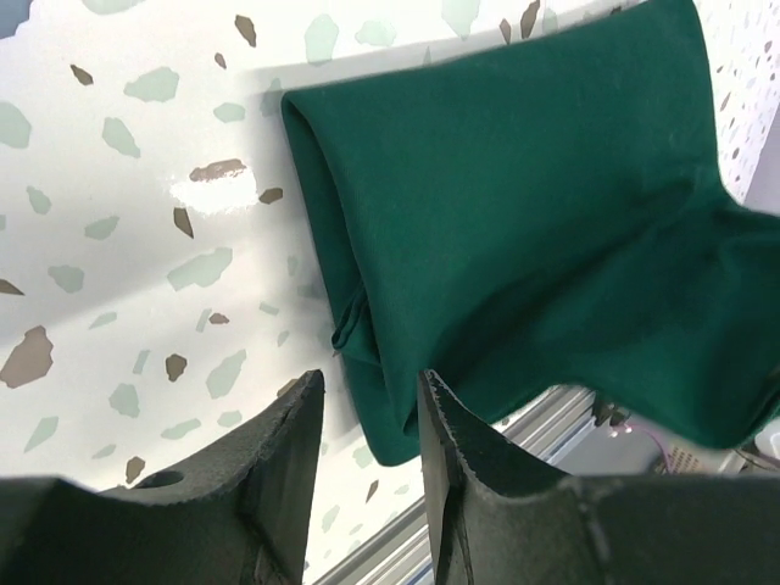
Relative to the gripper, the green cloth at pixel (529, 228) is on the right.
The remaining forward travel before the fingers are even with the green cloth at pixel (529, 228) is 10 centimetres.
